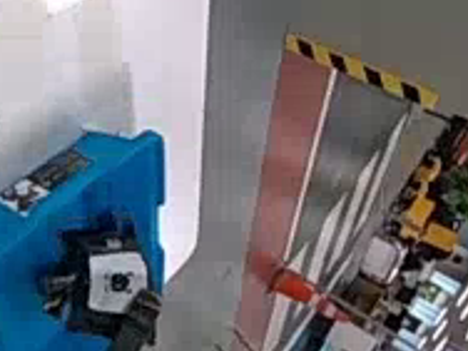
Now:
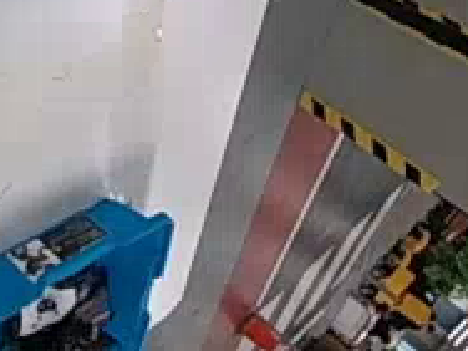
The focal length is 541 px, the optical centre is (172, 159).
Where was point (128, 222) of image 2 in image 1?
[114, 148]
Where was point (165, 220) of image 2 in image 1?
[152, 138]
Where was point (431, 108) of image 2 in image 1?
[417, 22]
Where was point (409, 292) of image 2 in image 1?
[432, 221]
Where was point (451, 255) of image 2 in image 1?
[466, 177]
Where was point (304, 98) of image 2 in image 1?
[290, 40]
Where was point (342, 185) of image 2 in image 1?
[344, 126]
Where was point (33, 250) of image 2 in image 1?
[22, 189]
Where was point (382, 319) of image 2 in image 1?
[410, 254]
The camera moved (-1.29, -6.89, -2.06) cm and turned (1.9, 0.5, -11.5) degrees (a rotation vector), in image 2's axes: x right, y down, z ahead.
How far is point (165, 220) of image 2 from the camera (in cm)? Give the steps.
Match in image 1: (152, 138)
Lens distortion: small
Without the rotation = (152, 138) rotated by (-1.9, -0.5, 11.5) degrees = (150, 152)
Shift in y = 152 - 220 = -68 px
Pixels from centre = 152 - 159 = -7 px
Depth = (focal length × move down - pixels from centre × move ahead) / shift = (541 × (-6.89) - (-7) × (-2.06)) / (-68) = (-3727.49 - 14.42) / (-68) = -3741.91 / (-68) = 55.0 cm
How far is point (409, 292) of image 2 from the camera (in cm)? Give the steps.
Match in image 1: (432, 221)
Lens distortion: small
Without the rotation = (432, 221) rotated by (-1.9, -0.5, 11.5) degrees = (408, 289)
Shift in y = 289 - 292 = -3 px, too small to triangulate
Estimated depth ≈ 938.7 cm
